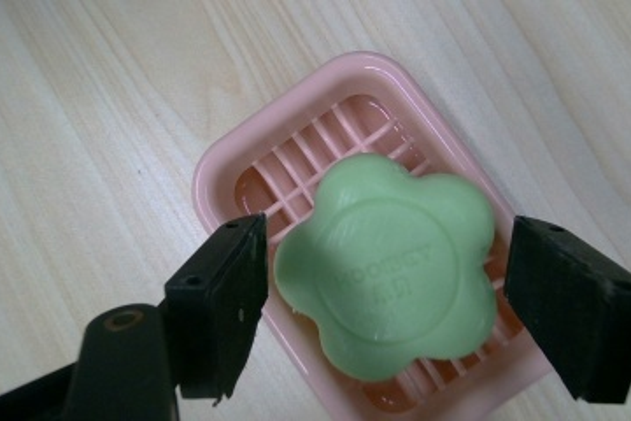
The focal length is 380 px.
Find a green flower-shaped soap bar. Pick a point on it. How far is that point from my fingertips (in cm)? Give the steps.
Where the fingertips would meet: at (380, 232), depth ≈ 11.2 cm
Green flower-shaped soap bar: at (379, 274), depth ≈ 10.2 cm
Ahead = object depth − fingertip depth = 10.2 − 11.2 = -1.0 cm
Right of the fingertips ≈ -0.1 cm
Down from the fingertips ≈ 1.1 cm
Distance = √(ahead² + right² + down²) = √((-1.0)² + (-0.1)² + 1.1²) = 1.5 cm
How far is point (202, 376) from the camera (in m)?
0.069
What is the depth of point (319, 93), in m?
0.127
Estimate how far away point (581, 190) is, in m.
0.151
